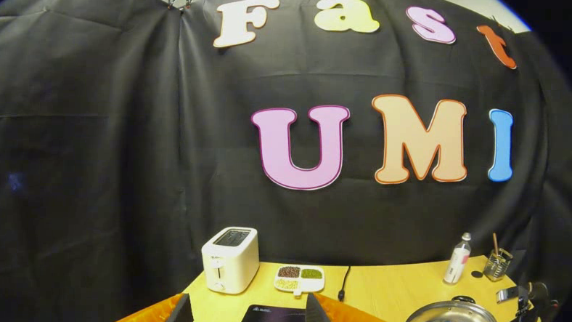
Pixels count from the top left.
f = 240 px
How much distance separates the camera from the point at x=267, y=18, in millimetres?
773 mm.
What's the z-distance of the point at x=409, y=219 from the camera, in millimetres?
674 mm.
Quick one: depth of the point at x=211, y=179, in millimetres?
802 mm.
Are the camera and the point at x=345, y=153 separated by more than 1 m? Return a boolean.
False
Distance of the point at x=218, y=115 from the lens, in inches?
31.5 in.
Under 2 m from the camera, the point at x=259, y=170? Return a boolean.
True
